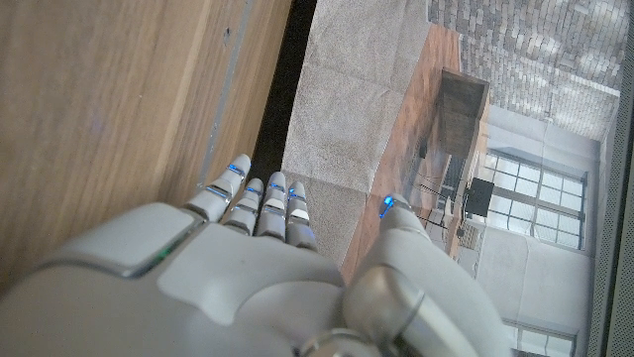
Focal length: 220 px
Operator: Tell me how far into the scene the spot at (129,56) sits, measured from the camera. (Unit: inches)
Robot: About 4.4 in.
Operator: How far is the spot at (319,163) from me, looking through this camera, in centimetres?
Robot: Estimated at 46.2 cm.
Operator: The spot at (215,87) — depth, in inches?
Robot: 8.6 in or so.
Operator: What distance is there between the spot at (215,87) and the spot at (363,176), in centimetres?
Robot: 33.4 cm or so.
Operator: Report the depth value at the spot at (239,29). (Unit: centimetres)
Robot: It's roughly 24.4 cm from the lens.
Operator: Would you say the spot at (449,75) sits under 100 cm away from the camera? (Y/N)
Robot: Y
